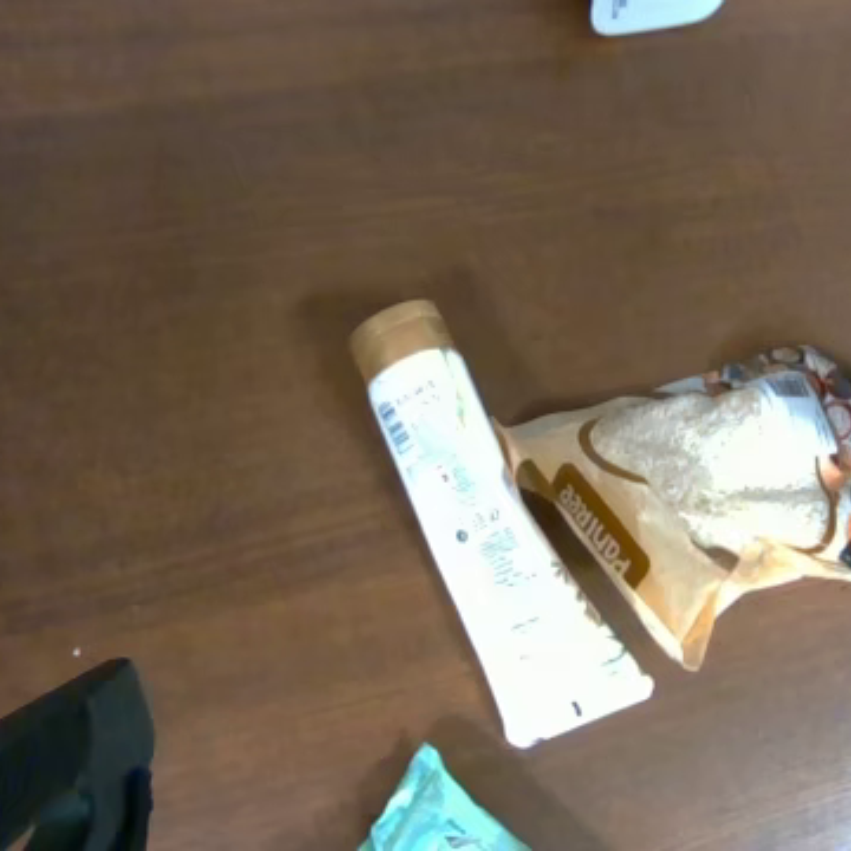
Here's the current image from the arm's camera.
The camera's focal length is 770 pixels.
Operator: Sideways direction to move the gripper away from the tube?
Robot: left
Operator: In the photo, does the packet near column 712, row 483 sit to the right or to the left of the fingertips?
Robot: right
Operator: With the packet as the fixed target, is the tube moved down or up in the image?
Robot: up
